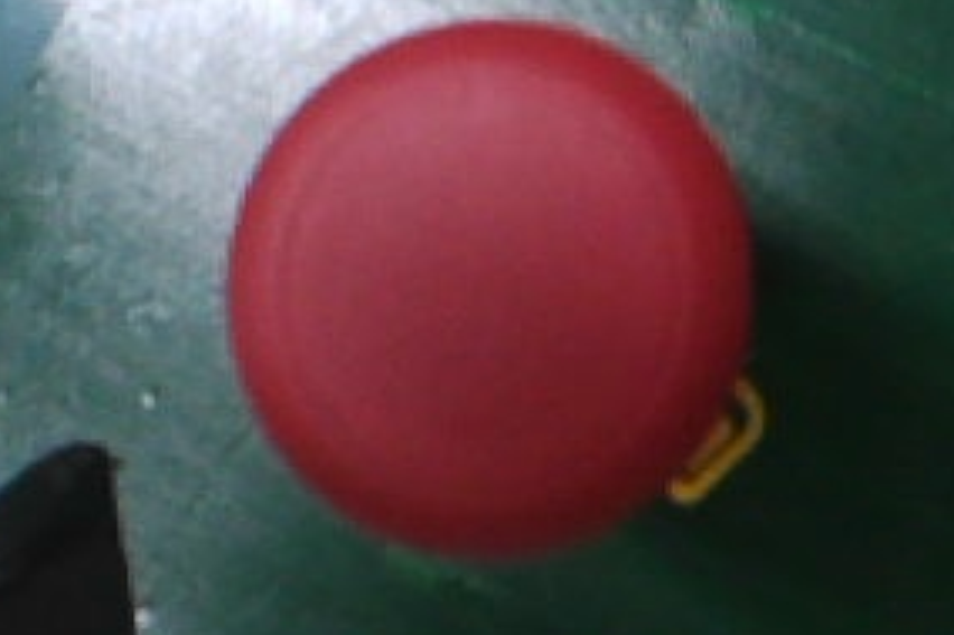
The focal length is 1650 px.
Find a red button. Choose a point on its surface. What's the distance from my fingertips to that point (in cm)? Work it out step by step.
Where the fingertips would meet: at (632, 559), depth ≈ 11.7 cm
Red button: at (492, 253), depth ≈ 12.3 cm
Forward = object depth − fingertip depth = 12.3 − 11.7 = 0.6 cm
Right of the fingertips ≈ -1.0 cm
Down from the fingertips ≈ -2.1 cm
Distance = √(forward² + right² + down²) = √(0.6² + (-1.0)² + (-2.1)²) = 2.4 cm
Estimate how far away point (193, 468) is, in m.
0.189
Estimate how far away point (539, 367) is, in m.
0.121
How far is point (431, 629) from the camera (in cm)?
18.8
